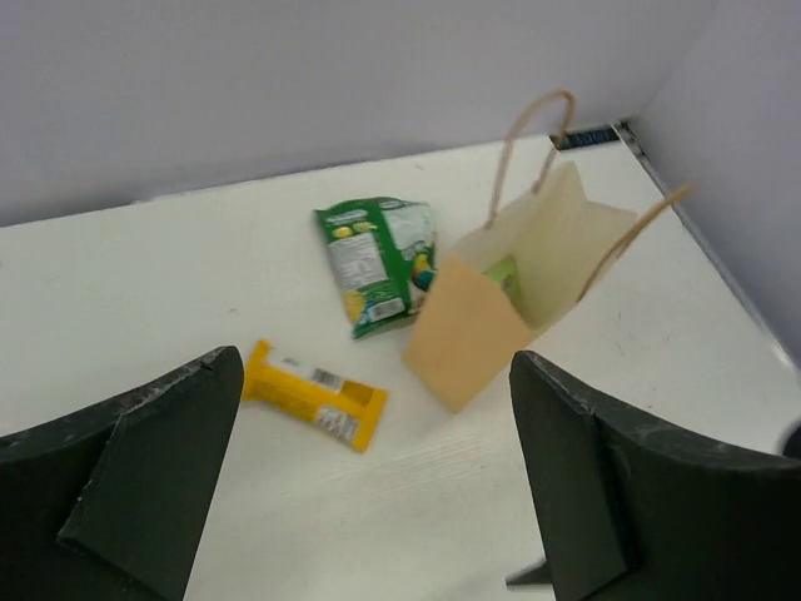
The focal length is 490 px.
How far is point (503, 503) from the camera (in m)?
0.464
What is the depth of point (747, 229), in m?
0.630
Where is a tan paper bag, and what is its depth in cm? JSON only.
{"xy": [563, 238], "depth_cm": 42.3}
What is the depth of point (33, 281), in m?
0.513
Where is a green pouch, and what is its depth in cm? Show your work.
Pixel: (379, 238)
Edge pixels: (335, 274), (433, 243)
Size in the image = sqrt((433 - 335)^2 + (274 - 243)^2) = 103 px
True size: about 11.3 cm
Distance = focal length * true size / size in the image = 490 * 11.3 / 103 = 53.8 cm
